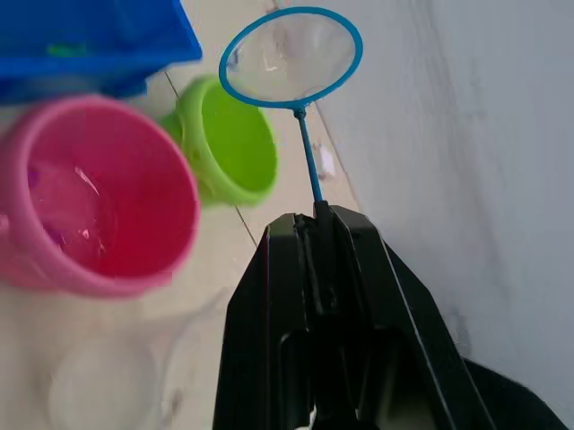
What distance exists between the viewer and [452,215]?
0.724 metres

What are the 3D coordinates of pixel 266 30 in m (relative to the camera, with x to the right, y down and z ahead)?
(-0.011, -0.096, 0.184)

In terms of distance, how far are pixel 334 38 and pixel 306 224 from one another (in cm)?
13.4

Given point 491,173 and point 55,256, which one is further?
point 491,173

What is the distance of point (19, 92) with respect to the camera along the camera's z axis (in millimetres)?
195

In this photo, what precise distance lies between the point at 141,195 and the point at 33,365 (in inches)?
4.88

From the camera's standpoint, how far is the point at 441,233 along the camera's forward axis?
75.0cm

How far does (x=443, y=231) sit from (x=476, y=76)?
0.312m

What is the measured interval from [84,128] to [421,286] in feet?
0.711

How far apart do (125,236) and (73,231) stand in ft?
0.111

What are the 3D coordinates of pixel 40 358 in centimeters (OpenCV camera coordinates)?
(-15.0, 8.9, 21.1)

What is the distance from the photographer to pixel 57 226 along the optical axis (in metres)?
0.231

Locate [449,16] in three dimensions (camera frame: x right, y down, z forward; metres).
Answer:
(0.271, -0.327, 0.579)

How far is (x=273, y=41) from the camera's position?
0.181 metres

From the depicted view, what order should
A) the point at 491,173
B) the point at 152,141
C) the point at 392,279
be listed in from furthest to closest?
the point at 491,173 → the point at 152,141 → the point at 392,279

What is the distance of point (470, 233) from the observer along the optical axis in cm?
72.7

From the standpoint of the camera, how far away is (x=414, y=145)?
2.258 ft

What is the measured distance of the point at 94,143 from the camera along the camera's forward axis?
227 mm

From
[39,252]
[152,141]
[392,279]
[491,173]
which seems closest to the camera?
[392,279]

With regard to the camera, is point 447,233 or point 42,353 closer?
point 42,353

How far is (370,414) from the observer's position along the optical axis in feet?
0.205

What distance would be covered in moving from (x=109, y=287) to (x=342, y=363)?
169 millimetres

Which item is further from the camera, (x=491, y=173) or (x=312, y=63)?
(x=491, y=173)
